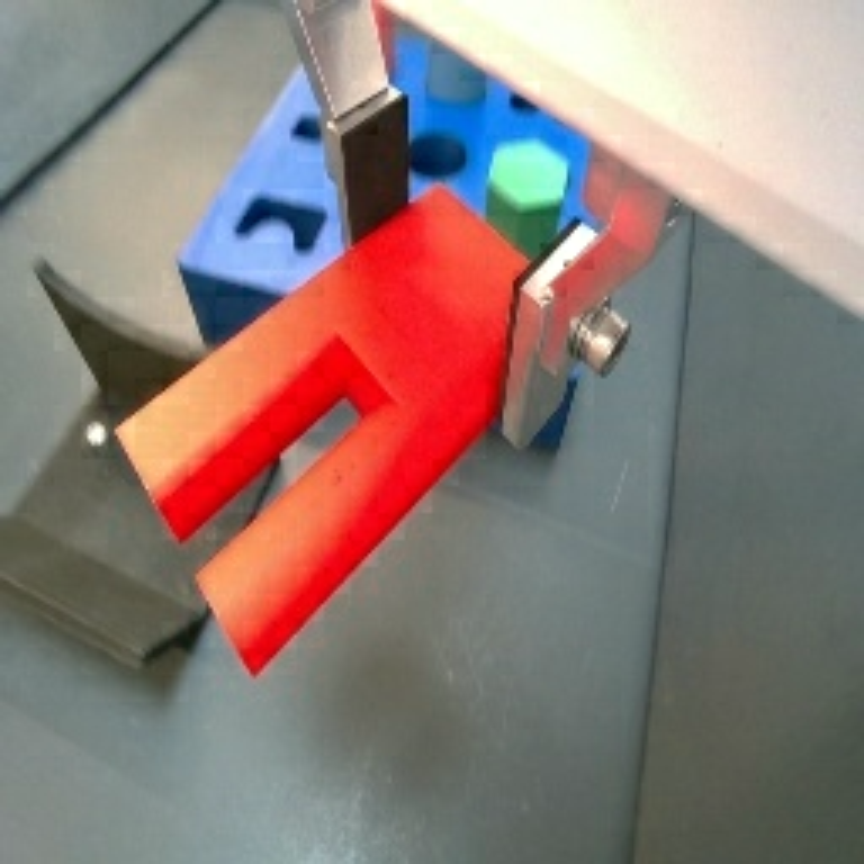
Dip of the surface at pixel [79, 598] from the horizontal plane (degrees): 51°
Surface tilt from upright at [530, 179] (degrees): 90°
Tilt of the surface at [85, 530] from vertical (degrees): 89°
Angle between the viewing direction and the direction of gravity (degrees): 36°
